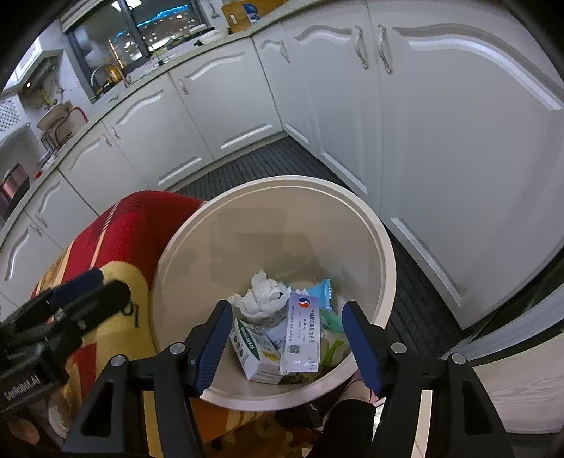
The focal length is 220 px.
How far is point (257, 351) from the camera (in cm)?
26.6
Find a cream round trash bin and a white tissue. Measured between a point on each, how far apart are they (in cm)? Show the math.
Cream round trash bin: pixel (304, 229), depth ≈ 32.3 cm
White tissue: pixel (267, 296), depth ≈ 36.7 cm
Difference across the image ≈ 12.4 cm
Depth difference = 36.7 − 32.3 = 4.4 cm
Straight-line distance = √(difference across the image² + depth difference²) = √(12.4² + 4.4²) = 13.2 cm
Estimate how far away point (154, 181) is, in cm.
115.4
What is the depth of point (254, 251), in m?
0.36
